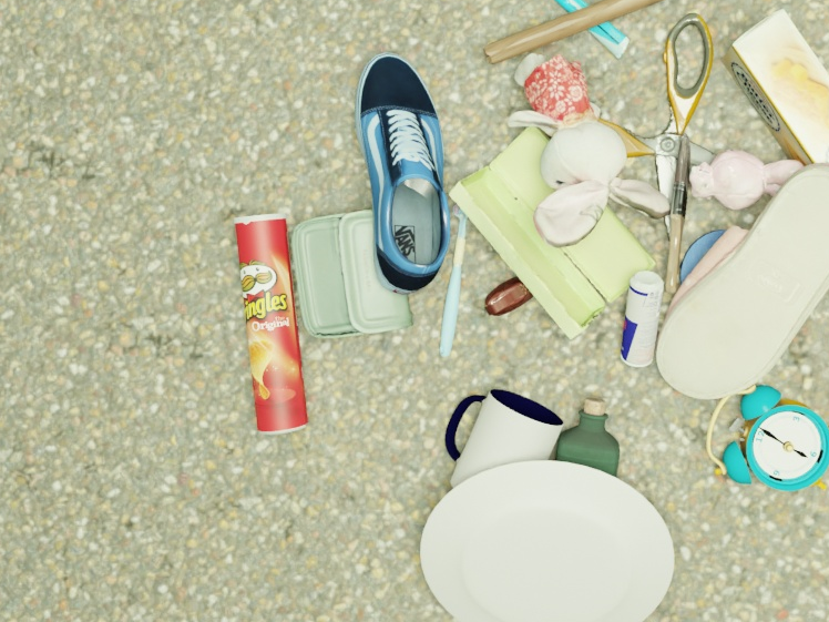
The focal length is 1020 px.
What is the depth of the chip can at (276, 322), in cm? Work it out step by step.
Opposite edges: (259, 215), (283, 432)
Actual span across the line of sight ≈ 21.8 cm
Apparent span = √((283 - 259)² + (432 - 215)²) = 218 px
Distance from the camera = focal length × actual span / apparent span = 1020 × 21.8 / 218 = 102.0 cm
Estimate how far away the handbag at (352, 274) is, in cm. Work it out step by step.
Opposite edges: (340, 214), (358, 333)
Actual span across the line of sight ≈ 11.9 cm
Apparent span = √((358 - 340)² + (333 - 214)²) = 120 px
Distance from the camera = focal length × actual span / apparent span = 1020 × 11.9 / 120 = 101.2 cm
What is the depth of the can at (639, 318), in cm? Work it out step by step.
Opposite edges: (646, 270), (635, 367)
Actual span across the line of sight ≈ 9.4 cm
Apparent span = √((646 - 635)² + (367 - 270)²) = 98 px
Distance from the camera = focal length × actual span / apparent span = 1020 × 9.4 / 98 = 97.8 cm
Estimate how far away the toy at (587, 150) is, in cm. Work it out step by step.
Opposite edges: (527, 55), (583, 239)
Actual span across the line of sight ≈ 17.9 cm
Apparent span = √((583 - 527)² + (239 - 55)²) = 192 px
Distance from the camera = focal length × actual span / apparent span = 1020 × 17.9 / 192 = 95.1 cm
